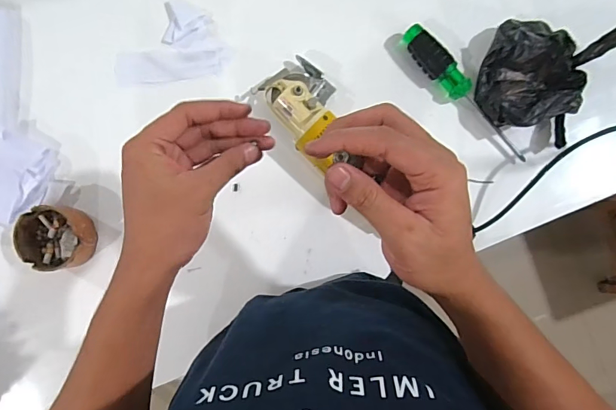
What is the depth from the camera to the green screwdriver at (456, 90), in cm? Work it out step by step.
Edge pixels: (407, 28), (524, 161)
True size parallel to the image plane ≈ 22.6 cm
Size in pixels = sqrt((524 - 407)^2 + (161 - 28)^2) = 177 px
Focal length ≈ 420 px
Distance = focal length * true size / size in pixels = 420 * 22.6 / 177 = 53.6 cm
